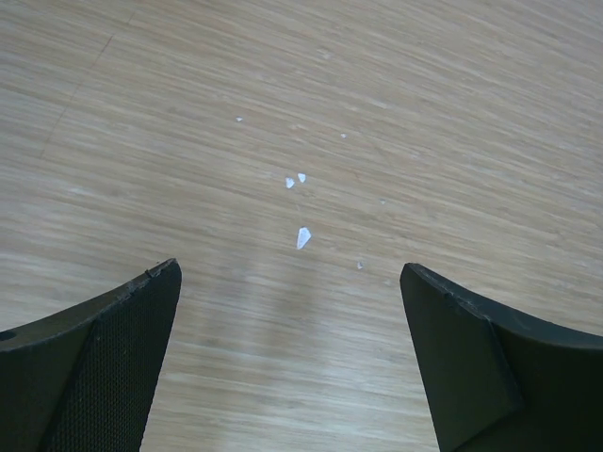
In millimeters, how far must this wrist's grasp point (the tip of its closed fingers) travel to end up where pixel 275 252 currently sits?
106

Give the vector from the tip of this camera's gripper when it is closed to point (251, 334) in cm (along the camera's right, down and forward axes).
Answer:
(-3.0, 5.0, 8.8)

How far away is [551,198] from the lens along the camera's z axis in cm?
33.2

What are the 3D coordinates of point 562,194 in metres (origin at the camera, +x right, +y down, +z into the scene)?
(0.239, -0.031, 0.337)

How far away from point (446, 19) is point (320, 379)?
34.3 centimetres

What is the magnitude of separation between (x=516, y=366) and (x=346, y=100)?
260mm

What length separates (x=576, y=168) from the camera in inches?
13.75

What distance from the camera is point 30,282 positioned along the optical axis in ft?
0.698

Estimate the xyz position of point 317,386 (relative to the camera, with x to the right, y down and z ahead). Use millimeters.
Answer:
(10, 104, 241)

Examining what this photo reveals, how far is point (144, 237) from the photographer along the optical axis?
23.5 cm

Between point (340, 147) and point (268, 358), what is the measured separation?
0.163 meters

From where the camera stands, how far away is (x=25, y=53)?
244 millimetres

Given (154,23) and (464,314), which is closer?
(464,314)

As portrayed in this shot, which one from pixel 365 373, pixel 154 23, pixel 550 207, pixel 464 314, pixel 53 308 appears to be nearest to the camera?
pixel 464 314

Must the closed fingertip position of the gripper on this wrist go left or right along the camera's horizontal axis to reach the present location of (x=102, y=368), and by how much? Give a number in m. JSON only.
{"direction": "left", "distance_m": 0.046}

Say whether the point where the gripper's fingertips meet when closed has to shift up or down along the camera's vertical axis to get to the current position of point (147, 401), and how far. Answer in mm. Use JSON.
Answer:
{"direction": "down", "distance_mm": 37}

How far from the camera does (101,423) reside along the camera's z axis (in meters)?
0.089

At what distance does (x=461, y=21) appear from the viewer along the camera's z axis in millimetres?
356

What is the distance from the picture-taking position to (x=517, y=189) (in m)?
0.324

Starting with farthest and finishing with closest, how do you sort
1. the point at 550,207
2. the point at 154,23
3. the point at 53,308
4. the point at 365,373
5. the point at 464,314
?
the point at 550,207 → the point at 154,23 → the point at 365,373 → the point at 53,308 → the point at 464,314

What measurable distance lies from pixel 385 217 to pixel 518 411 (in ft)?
0.701

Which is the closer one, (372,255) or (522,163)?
(372,255)

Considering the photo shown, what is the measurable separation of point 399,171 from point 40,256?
0.254m

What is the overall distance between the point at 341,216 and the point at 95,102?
187 mm

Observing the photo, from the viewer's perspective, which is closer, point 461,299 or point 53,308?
point 461,299

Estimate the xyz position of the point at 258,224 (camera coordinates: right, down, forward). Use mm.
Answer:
(-30, -2, 256)

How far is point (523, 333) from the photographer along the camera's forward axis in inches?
3.13
